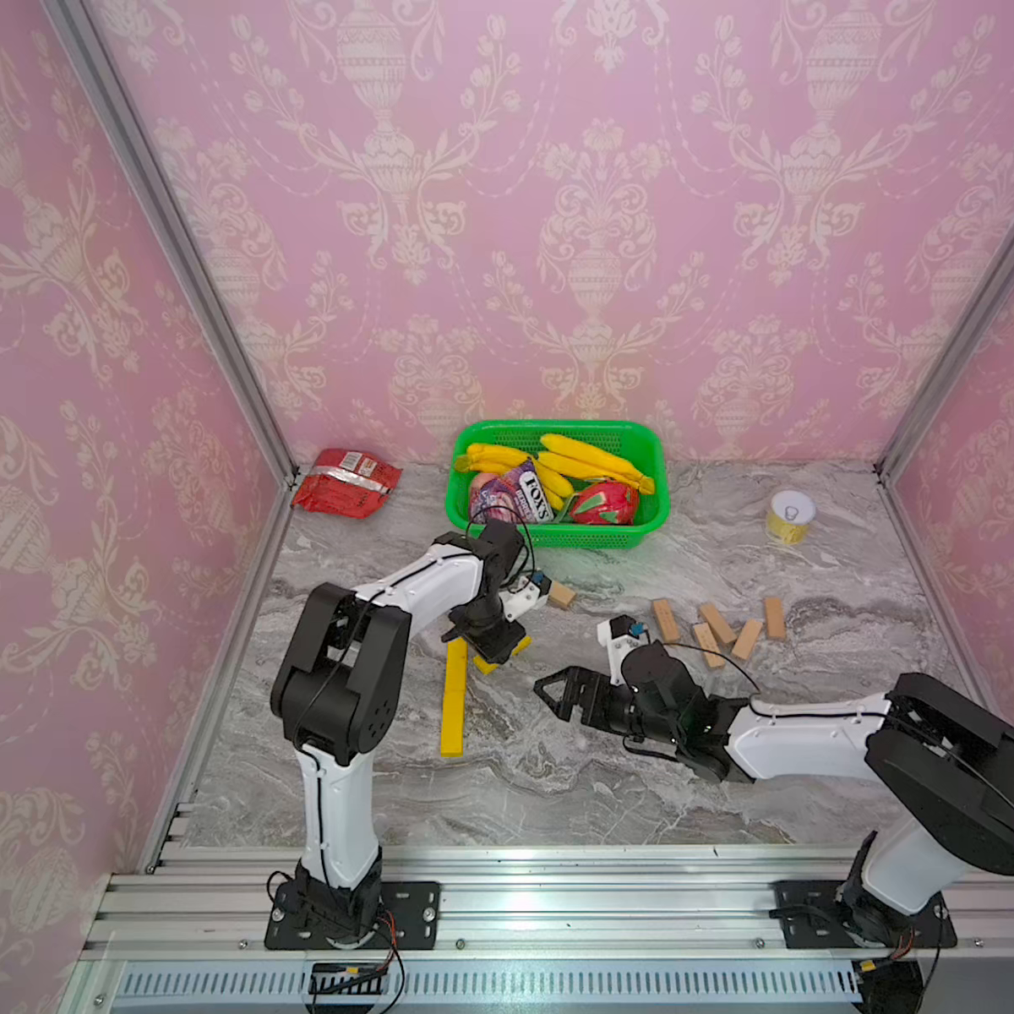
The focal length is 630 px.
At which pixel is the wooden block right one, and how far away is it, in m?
(667, 621), 1.001 m
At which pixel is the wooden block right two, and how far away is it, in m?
(722, 631), 0.991 m
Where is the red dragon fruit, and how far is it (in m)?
(609, 501), 1.058 m
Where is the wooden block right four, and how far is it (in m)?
(775, 606), 1.031 m
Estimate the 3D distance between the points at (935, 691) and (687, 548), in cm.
62.3
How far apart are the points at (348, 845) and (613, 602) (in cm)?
55.6
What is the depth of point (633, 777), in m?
0.860
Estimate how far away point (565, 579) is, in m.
1.071
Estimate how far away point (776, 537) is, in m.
1.106
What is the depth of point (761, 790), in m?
0.848
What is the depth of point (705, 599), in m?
1.045
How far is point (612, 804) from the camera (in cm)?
84.0
